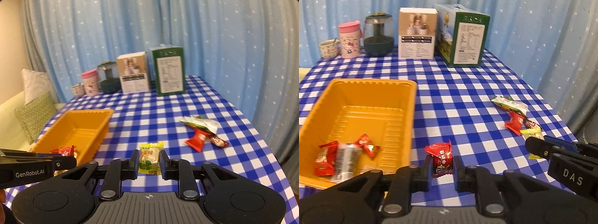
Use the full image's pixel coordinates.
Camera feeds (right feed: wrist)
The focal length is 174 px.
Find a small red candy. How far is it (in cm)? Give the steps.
Location: (441, 159)
Edge pixels: (437, 143), (445, 175)
Size in the image = √((445 − 437)² + (175 − 143)²) = 33 px
Physical size ≈ 3.0 cm
Depth = focal length × physical size ÷ size in the image = 174 × 3.0 ÷ 33 = 15.8 cm
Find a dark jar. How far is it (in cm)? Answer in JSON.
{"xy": [379, 35], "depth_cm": 58.2}
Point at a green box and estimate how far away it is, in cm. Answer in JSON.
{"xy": [467, 37], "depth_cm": 53.9}
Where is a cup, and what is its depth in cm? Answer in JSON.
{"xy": [328, 48], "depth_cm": 55.2}
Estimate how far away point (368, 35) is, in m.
0.58
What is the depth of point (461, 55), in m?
0.58
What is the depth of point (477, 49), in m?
0.58
